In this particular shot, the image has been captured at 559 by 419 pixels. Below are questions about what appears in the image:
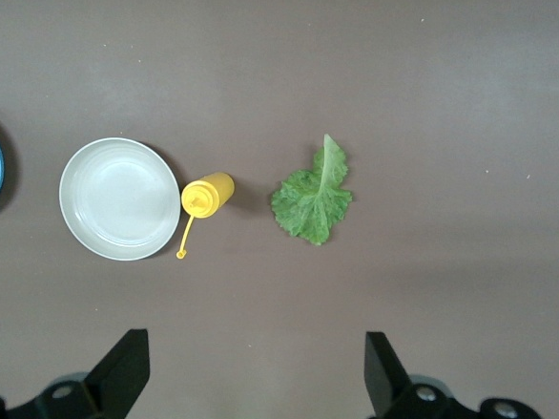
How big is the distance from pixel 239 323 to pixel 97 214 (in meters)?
0.301

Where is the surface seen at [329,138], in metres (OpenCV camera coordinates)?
(0.073, -0.103, 0.539)

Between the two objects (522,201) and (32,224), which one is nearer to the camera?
(522,201)

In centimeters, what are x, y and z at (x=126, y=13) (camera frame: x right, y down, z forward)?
(-23.3, -29.8, 55.7)

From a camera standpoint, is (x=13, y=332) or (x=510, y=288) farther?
(x=13, y=332)

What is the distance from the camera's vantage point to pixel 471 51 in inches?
21.21

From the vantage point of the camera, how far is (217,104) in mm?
575

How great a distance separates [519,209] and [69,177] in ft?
2.363

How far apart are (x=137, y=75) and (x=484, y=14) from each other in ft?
1.733

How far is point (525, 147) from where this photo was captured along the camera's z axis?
0.560 meters

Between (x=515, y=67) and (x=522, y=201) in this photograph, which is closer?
(x=515, y=67)

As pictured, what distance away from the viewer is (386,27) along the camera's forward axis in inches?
21.23

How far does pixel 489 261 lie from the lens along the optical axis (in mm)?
597

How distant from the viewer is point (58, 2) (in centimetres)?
56.0

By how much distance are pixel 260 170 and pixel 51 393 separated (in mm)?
500

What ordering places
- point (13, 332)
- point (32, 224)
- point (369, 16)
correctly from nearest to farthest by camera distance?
point (369, 16) < point (32, 224) < point (13, 332)

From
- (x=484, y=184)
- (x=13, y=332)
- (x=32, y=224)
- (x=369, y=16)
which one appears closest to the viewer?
(x=369, y=16)

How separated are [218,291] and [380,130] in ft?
1.230

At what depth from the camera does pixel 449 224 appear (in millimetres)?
589

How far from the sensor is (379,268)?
2.000 feet

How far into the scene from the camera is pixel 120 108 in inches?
23.02

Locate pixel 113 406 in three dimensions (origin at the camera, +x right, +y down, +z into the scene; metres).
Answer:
(-0.054, 0.064, 0.120)

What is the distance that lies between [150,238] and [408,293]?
43.9cm
